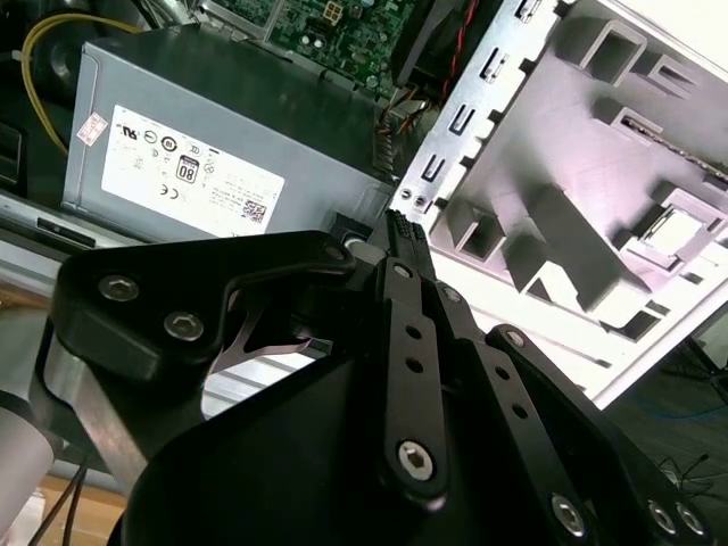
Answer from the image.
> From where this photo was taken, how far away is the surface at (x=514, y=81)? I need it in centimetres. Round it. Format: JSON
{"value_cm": 33}
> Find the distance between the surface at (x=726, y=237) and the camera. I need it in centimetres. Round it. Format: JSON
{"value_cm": 39}
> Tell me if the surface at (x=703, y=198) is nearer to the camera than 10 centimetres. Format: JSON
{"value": false}
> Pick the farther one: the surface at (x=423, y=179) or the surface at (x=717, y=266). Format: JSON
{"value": "surface at (x=717, y=266)"}
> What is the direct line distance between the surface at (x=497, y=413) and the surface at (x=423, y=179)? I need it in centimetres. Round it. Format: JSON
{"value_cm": 12}
